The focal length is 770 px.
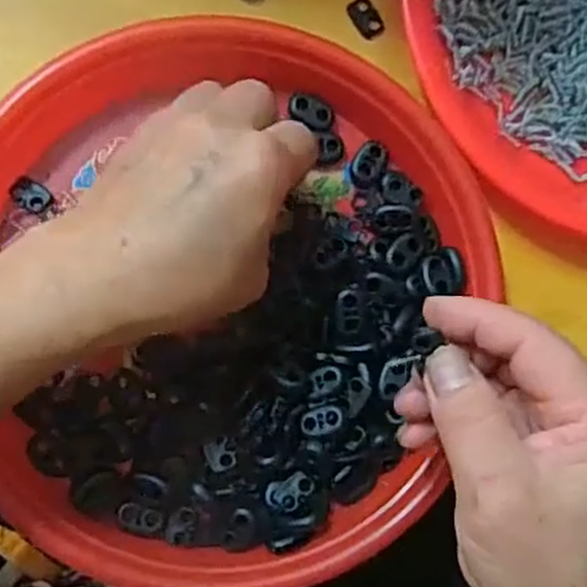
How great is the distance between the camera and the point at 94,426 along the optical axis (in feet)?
1.072

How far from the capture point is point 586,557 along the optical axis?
230 mm

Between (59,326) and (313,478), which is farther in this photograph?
(313,478)

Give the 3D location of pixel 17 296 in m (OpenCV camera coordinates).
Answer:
(-0.089, 0.001, 0.247)

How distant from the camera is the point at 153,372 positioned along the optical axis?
334mm

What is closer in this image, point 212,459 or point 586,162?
point 212,459

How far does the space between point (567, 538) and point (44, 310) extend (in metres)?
0.177

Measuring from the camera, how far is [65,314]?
248 millimetres

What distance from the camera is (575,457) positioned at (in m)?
0.236

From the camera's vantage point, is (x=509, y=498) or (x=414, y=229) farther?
(x=414, y=229)

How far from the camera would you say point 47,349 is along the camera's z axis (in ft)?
0.810

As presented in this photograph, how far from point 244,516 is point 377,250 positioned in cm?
13.1

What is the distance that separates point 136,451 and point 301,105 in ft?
0.559

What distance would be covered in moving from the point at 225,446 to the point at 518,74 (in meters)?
0.221

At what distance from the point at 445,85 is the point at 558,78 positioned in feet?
0.198

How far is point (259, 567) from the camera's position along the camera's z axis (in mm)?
326

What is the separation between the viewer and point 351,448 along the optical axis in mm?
331

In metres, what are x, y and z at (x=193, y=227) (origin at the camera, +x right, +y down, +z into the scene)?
(-0.034, -0.022, 0.261)

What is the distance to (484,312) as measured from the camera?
263 mm

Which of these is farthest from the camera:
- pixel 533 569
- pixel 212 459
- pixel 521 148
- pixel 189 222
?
pixel 521 148

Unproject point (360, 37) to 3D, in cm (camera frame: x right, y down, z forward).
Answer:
(3.1, -11.9, 36.6)

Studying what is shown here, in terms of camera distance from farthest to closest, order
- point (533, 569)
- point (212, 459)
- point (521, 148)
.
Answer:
point (521, 148)
point (212, 459)
point (533, 569)
